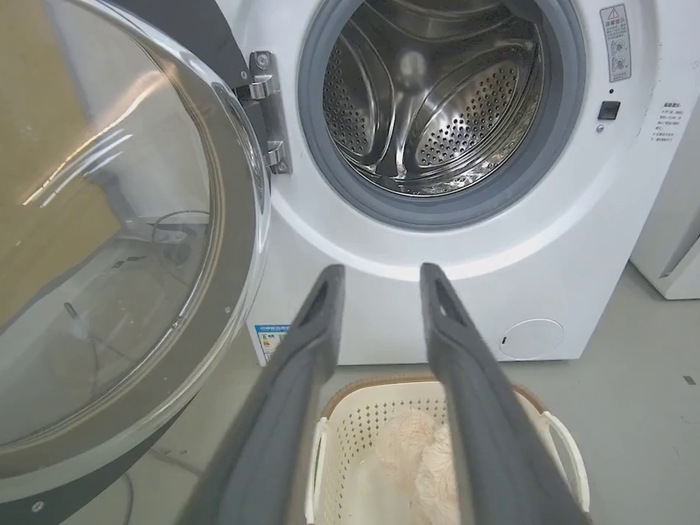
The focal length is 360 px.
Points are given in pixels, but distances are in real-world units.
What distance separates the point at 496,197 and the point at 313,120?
0.260 metres

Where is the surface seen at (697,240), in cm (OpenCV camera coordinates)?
(74.1, -4.6, 66.3)

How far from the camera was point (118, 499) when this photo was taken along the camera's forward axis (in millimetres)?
557

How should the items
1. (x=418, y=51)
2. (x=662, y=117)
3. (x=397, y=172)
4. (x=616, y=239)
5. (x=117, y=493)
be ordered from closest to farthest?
(x=662, y=117) < (x=616, y=239) < (x=117, y=493) < (x=418, y=51) < (x=397, y=172)

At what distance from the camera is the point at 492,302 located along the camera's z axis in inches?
21.95

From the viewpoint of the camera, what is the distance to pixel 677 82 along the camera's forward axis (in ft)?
1.132

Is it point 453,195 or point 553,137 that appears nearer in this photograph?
point 553,137

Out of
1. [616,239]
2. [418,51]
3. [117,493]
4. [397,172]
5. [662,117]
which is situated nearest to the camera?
[662,117]

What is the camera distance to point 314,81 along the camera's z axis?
40.7 cm

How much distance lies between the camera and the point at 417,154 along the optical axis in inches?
31.95

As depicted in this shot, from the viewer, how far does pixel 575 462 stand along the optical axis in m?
0.360

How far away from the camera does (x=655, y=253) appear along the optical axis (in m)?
0.772

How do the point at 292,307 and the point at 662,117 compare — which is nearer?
the point at 662,117

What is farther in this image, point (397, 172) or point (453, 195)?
point (397, 172)

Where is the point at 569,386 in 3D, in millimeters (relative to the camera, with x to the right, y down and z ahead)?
(407, 232, 622)

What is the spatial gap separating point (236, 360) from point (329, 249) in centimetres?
36.8

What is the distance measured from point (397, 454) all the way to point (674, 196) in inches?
32.23

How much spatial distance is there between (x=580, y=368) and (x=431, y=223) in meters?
0.449

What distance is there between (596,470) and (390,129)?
29.26 inches

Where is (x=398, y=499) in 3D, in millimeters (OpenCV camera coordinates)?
(62, 307, 458)

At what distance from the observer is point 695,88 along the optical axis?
0.346 metres

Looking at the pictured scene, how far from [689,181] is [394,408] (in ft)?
2.536

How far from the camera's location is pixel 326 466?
431mm
